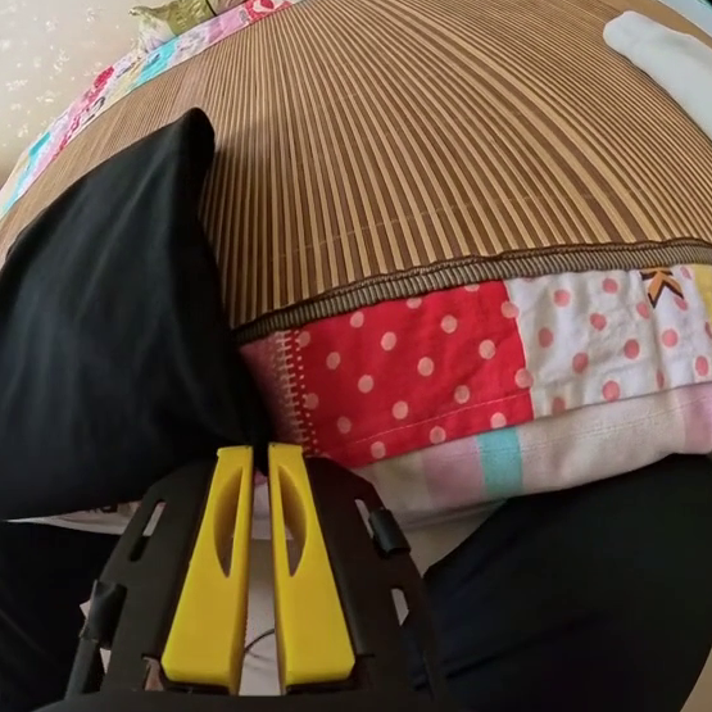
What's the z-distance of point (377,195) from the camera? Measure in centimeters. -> 24.8 cm
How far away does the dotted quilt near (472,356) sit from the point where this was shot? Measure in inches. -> 7.4 in
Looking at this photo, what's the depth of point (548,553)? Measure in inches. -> 6.4 in
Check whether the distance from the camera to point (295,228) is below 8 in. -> no
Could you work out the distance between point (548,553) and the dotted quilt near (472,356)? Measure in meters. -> 0.109 m
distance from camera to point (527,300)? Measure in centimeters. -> 18.9 cm
